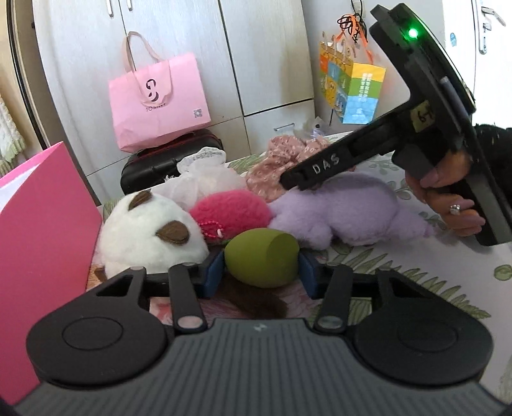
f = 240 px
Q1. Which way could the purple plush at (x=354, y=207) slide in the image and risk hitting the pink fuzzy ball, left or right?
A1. left

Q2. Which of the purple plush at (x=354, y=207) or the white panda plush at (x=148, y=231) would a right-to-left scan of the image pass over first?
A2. the purple plush

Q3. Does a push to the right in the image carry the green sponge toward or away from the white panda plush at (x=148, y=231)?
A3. away from

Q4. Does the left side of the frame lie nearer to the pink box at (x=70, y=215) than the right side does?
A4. yes

